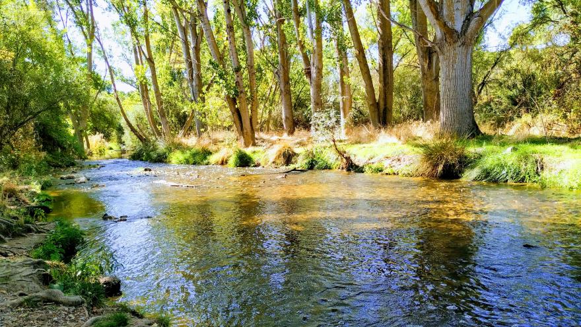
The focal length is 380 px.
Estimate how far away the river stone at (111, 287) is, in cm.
416.4
